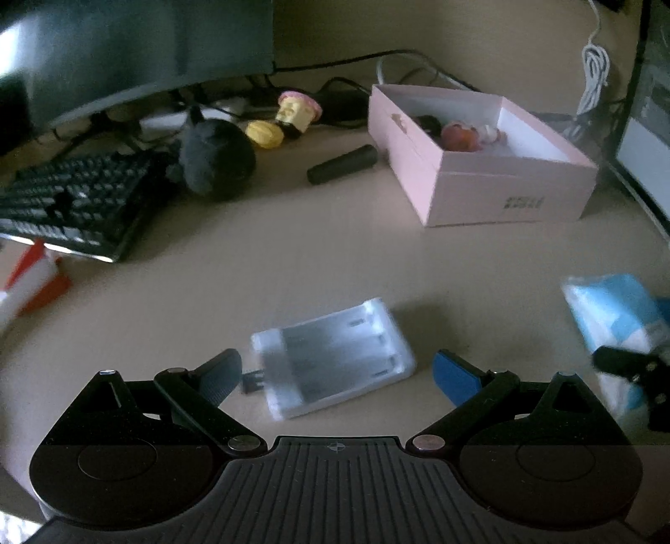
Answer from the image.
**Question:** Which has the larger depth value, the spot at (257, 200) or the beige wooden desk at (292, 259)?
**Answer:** The spot at (257, 200).

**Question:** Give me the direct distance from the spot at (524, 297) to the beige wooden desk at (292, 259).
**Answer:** 6.8 inches.

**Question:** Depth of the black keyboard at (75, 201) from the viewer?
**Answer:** 9.3 inches.

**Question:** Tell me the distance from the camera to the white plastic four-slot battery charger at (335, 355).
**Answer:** 6.4 inches.

